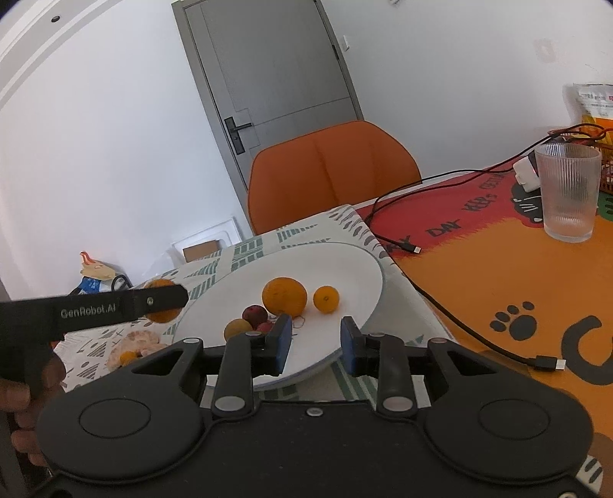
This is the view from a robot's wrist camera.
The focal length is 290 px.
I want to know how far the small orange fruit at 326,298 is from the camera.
10.3 in
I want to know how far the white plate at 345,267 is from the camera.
11.2 in
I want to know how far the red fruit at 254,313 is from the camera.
10.6 in
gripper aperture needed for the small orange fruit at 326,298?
1.0 in
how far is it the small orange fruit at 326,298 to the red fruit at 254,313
2.9 in
